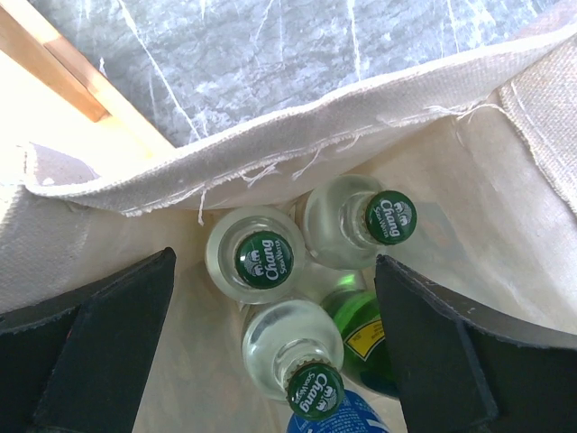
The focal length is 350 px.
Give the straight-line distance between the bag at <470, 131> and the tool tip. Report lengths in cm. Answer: 9.3
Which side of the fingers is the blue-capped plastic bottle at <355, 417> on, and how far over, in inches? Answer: right: 1.8
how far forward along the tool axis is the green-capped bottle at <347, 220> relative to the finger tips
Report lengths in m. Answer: 0.040
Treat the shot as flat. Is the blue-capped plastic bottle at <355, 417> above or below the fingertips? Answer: below
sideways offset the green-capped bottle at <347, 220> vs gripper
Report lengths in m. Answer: right: 0.038
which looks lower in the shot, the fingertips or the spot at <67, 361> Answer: the spot at <67, 361>
